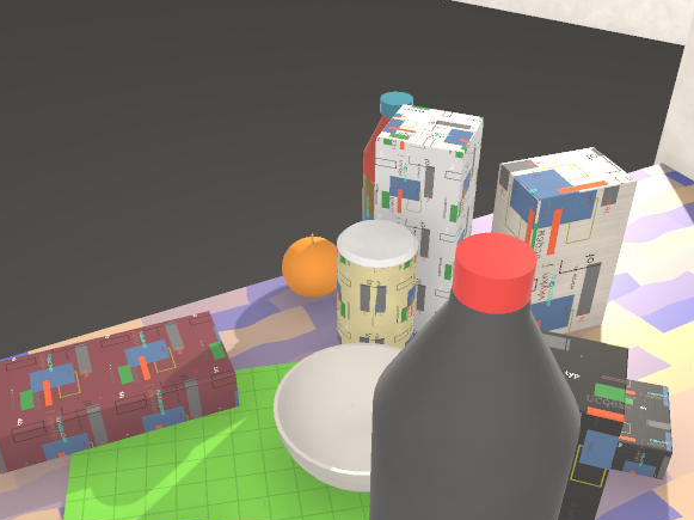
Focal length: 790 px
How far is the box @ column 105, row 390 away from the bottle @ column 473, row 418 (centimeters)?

approximately 39.4 cm

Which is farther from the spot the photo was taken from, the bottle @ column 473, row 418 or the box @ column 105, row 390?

the box

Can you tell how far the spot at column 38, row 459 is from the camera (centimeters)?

approximately 59.8 cm

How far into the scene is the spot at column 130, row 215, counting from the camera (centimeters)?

approximately 233.7 cm

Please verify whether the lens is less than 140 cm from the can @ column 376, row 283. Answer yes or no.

yes

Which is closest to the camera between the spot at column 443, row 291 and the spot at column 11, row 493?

the spot at column 11, row 493

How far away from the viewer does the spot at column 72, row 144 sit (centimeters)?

approximately 271.0 cm

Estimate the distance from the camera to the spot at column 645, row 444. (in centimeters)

approximately 57.9 cm

